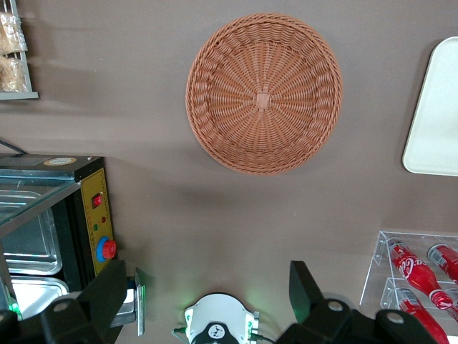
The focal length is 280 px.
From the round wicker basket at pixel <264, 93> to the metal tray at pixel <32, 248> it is 59.8cm.
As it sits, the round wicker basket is 5.0cm tall.
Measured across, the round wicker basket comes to 29.1cm.
